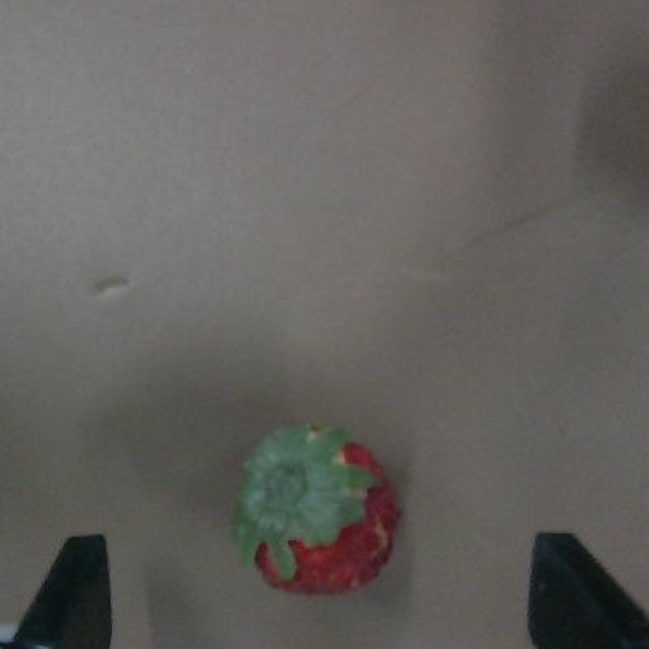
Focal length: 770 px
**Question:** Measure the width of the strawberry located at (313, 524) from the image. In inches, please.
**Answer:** ~1.2in

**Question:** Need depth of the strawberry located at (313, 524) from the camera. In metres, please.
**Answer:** ~0.142m

